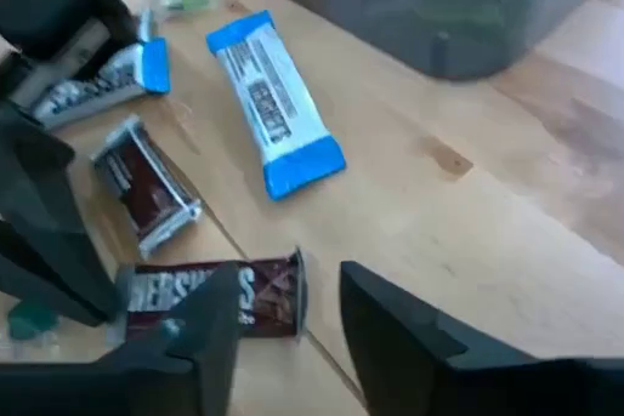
The move that takes the tool tip to the teal candy at <29, 322>, in its own frame, is 10.5 cm left, 4.2 cm down and 3.8 cm forward.
